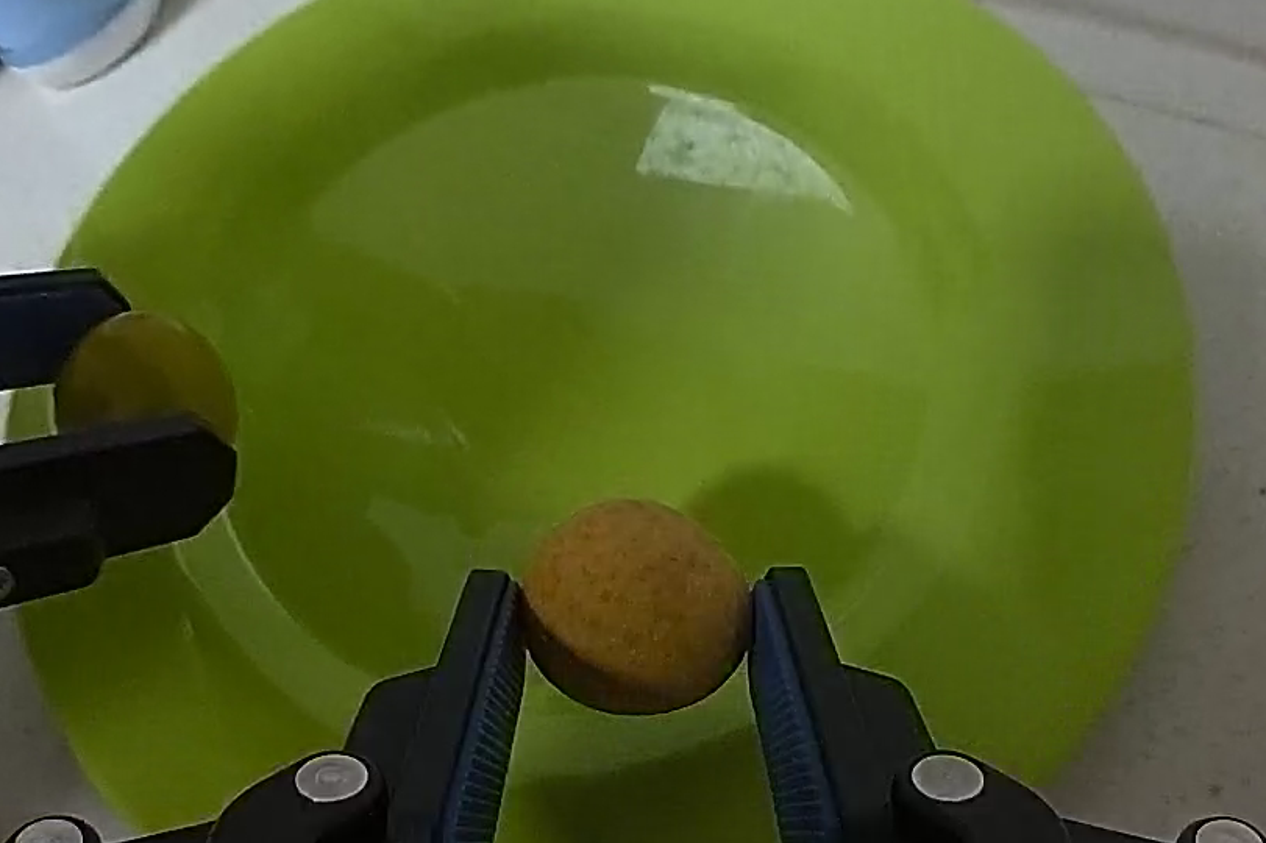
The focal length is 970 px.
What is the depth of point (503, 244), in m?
0.188
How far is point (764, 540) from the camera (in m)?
0.150
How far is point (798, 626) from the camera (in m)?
0.102
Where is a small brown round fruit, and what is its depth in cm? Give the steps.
Position in the image: (642, 612)
Edges: (531, 618), (747, 594)
Size in the image = sqrt((747 - 531)^2 + (618 - 594)^2) = 217 px
Physical size: about 2.6 cm
Depth = focal length * physical size / size in the image = 970 * 2.6 / 217 = 11.6 cm
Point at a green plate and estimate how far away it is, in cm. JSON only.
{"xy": [720, 217], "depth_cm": 18.4}
